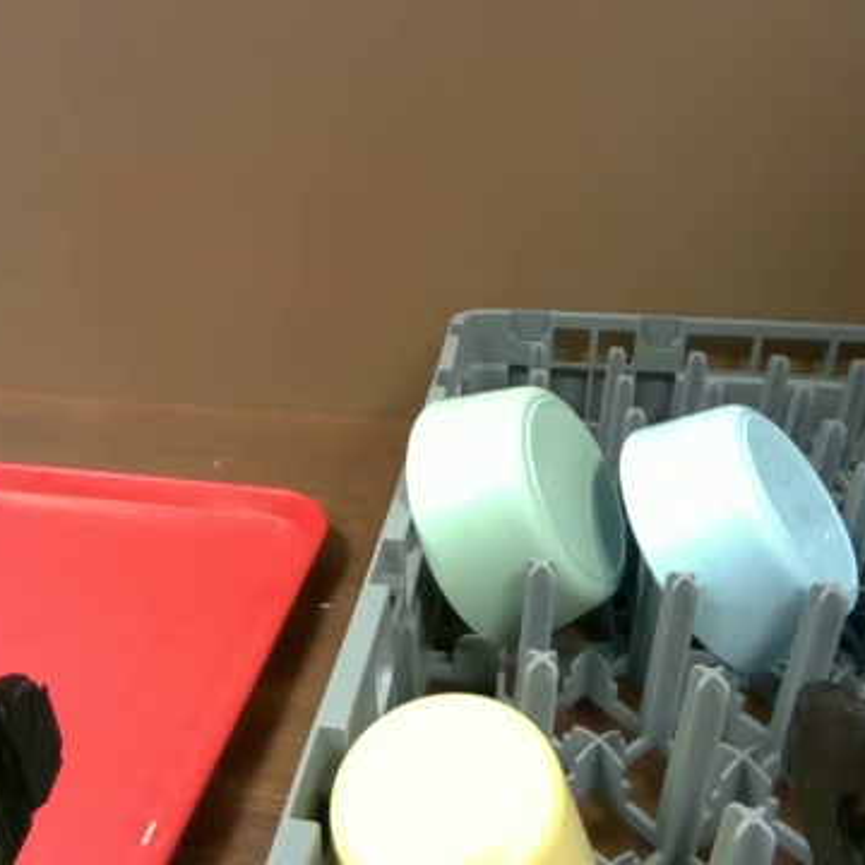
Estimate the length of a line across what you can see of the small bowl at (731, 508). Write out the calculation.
Real size ≈ 9.5 cm
Edges: (659, 423), (801, 613)
Apparent size = √((801 - 659)² + (613 - 423)²) = 237 px
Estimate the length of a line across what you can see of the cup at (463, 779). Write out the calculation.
Real size ≈ 5.5 cm
Edges: (337, 779), (563, 779)
Apparent size = 563 - 337 = 226 px
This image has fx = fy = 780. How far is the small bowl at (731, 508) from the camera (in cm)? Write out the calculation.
Depth = focal length · real size / apparent size = 780 · 9.5 / 237 = 31.3 cm
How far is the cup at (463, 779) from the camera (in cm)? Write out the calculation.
Depth = focal length · real size / apparent size = 780 · 5.5 / 226 = 19.0 cm
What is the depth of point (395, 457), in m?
0.59
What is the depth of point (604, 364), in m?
0.58
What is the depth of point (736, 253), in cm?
55.8
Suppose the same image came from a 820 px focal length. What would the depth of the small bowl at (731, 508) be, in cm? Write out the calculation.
Depth = focal length · real size / apparent size = 820 · 9.5 / 237 = 32.9 cm
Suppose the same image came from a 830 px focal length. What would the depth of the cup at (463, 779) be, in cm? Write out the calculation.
Depth = focal length · real size / apparent size = 830 · 5.5 / 226 = 20.2 cm
